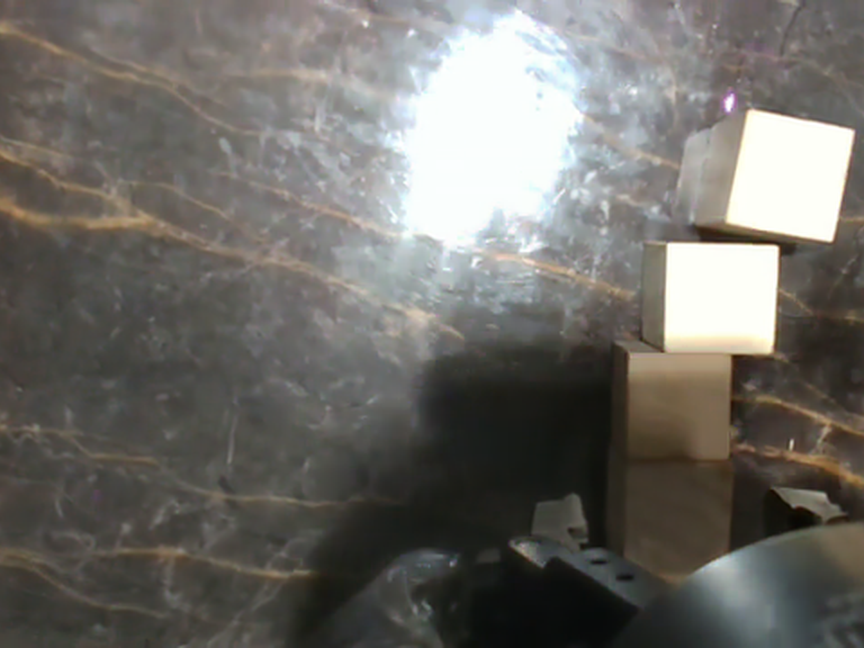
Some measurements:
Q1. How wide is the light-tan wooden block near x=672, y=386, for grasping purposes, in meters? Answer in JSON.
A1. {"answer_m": 0.032}

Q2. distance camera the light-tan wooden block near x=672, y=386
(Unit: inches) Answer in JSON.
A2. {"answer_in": 8.6}

